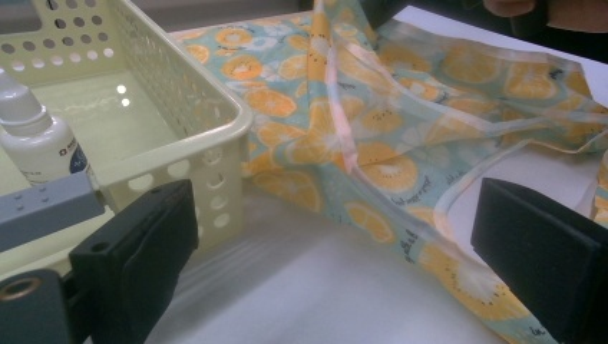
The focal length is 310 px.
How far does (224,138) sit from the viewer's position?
125mm

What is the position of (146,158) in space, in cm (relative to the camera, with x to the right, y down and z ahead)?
(-5.7, -0.5, 11.2)

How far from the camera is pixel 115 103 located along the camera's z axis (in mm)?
286

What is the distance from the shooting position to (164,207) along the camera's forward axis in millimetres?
76

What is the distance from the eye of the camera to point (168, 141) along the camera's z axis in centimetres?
25.0

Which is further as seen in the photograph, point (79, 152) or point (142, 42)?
point (142, 42)

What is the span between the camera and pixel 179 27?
4.844 ft

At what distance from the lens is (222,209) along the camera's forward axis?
0.537 feet

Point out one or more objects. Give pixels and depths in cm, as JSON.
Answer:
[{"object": "basket", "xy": [215, 135], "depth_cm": 12.5}]

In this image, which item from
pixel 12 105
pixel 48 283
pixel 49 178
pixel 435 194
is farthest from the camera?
pixel 435 194

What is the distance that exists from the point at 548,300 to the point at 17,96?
0.717ft

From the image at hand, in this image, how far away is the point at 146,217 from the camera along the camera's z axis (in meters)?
0.069

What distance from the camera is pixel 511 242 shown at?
0.250ft

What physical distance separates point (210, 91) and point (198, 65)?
24mm

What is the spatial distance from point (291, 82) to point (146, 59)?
14.3 centimetres

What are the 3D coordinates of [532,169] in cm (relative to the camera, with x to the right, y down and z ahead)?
(18.8, -0.2, 25.4)

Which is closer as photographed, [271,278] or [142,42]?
[271,278]

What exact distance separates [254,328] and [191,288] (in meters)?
0.041
